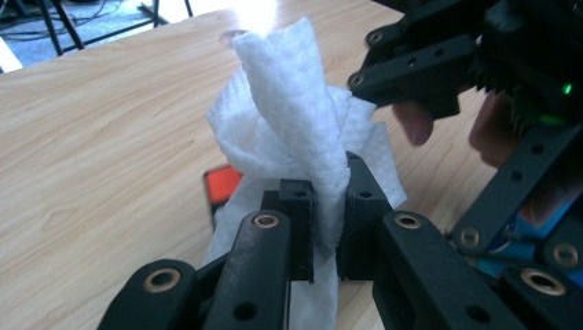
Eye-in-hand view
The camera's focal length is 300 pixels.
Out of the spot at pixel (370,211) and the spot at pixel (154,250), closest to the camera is the spot at pixel (370,211).
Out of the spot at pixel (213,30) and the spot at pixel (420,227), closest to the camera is the spot at pixel (420,227).
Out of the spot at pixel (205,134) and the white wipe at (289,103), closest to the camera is the white wipe at (289,103).
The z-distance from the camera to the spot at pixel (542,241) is 8 centimetres.
